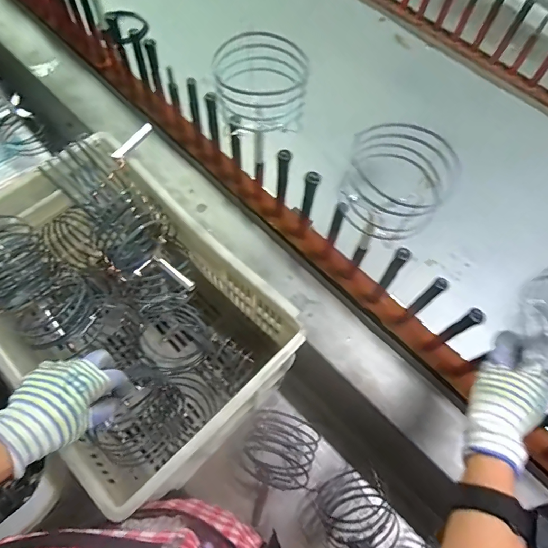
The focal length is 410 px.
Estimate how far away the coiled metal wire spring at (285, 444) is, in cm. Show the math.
Endpoints: (290, 413), (269, 486)
Actual size ≈ 12.7 cm
Size in pixels = √((290 − 269)² + (486 − 413)²) = 76 px
Depth = focal length × actual size ÷ size in pixels = 410 × 12.7 ÷ 76 = 68.5 cm
